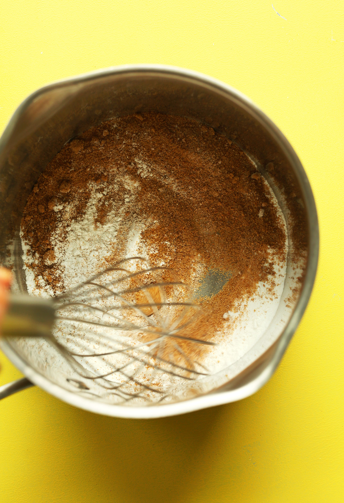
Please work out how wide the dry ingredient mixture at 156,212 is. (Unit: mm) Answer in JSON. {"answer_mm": 149}
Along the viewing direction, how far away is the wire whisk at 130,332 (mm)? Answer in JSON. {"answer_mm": 220}
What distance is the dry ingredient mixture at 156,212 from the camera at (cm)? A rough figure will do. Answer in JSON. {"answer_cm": 22}
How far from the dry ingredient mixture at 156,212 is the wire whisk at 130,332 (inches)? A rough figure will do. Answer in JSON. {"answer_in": 3}
